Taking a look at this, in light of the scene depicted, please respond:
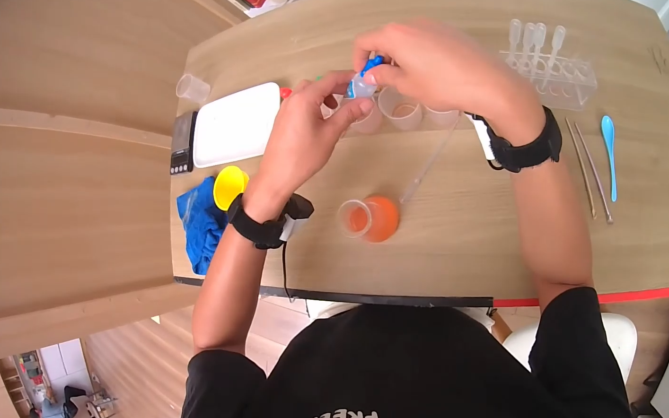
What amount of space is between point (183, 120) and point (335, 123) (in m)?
0.461

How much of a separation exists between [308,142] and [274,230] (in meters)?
0.099

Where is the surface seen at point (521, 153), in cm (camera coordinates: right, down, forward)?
(13.8, -4.5, 18.2)

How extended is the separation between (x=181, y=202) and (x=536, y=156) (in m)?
0.599

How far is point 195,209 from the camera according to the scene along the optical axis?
53.0 centimetres

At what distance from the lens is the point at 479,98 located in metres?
0.172

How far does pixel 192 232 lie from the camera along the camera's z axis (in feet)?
1.685

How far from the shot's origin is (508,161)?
198 millimetres

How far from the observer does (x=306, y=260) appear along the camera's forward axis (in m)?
0.448

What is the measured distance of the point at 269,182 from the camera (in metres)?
0.266

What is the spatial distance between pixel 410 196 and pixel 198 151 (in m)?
0.418

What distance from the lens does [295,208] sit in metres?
0.326

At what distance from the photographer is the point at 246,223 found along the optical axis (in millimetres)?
279

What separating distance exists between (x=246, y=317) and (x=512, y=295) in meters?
0.364

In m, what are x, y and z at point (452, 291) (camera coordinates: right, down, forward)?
(0.165, 0.114, 0.372)

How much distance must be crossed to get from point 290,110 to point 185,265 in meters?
0.463

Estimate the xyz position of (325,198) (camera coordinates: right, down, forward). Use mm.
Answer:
(-13, -17, 441)

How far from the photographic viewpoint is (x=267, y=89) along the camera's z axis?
470 millimetres
